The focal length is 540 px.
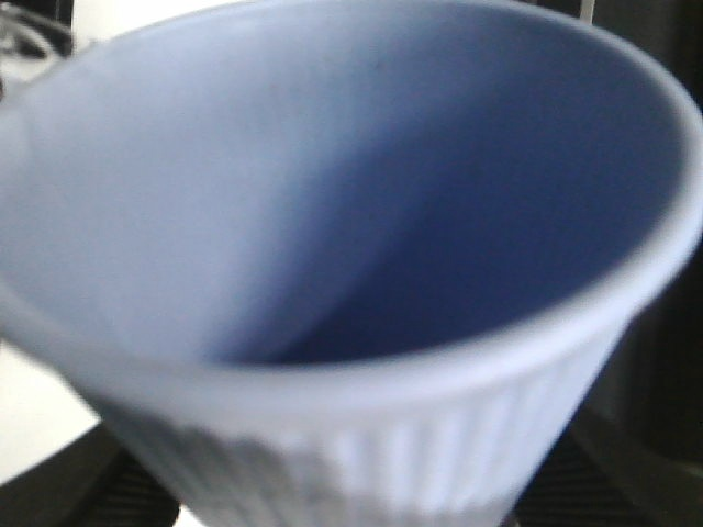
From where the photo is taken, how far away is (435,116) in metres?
0.11

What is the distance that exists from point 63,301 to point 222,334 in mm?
48

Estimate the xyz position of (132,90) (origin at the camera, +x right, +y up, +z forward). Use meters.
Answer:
(-0.039, 0.028, 0.094)

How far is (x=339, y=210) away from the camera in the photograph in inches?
5.02

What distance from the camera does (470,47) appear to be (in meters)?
0.10

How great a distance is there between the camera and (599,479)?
77mm

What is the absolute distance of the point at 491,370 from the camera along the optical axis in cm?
4.8

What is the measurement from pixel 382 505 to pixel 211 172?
2.89 inches

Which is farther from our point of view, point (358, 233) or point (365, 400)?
point (358, 233)

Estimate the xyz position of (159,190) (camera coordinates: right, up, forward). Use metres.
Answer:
(-0.037, 0.012, 0.103)

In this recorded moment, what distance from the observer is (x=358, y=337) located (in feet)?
0.47

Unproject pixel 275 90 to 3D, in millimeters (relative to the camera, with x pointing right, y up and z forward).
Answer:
(-16, 33, 109)

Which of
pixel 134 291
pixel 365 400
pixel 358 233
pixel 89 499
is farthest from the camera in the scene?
pixel 358 233

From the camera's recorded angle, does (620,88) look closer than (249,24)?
Yes

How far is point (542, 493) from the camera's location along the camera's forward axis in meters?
0.09

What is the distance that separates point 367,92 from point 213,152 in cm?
3.4

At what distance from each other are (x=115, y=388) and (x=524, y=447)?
0.05m

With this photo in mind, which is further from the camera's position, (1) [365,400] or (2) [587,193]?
(2) [587,193]

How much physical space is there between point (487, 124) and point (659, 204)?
46mm

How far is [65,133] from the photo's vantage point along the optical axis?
0.278 ft

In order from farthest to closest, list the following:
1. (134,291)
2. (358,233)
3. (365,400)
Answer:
(358,233) → (134,291) → (365,400)

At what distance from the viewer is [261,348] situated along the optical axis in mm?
134
